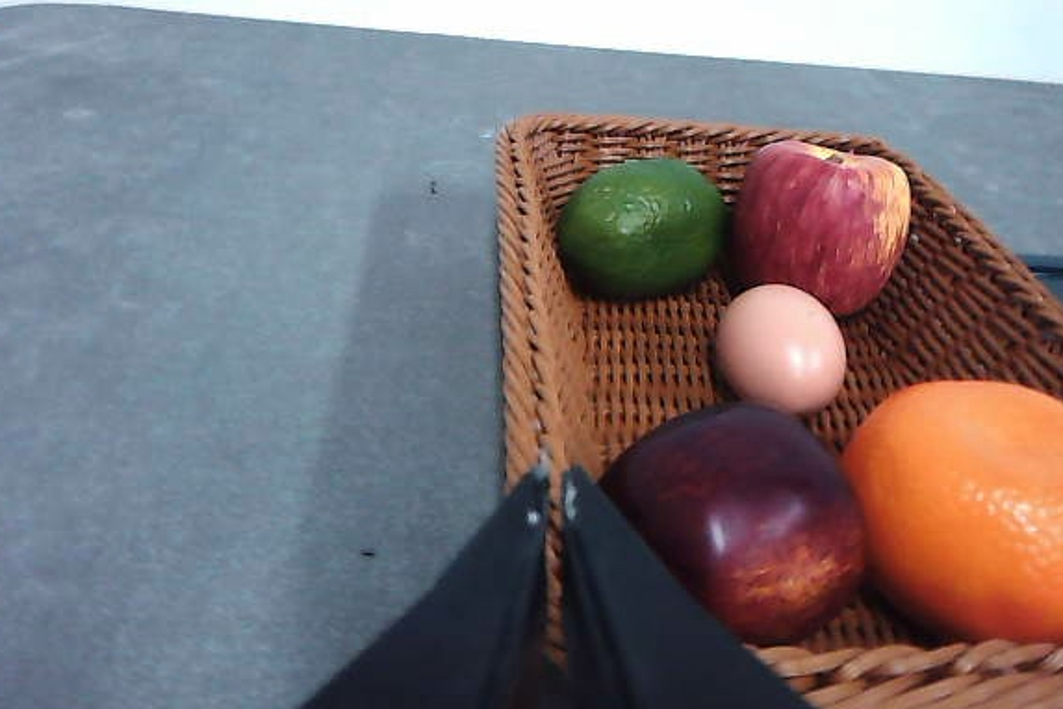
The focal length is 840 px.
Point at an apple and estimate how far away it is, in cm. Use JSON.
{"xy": [820, 219], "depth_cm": 33.2}
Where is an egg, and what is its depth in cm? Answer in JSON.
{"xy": [780, 340], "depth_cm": 29.1}
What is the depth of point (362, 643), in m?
0.23
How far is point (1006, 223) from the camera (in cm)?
50.5
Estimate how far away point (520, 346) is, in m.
0.24
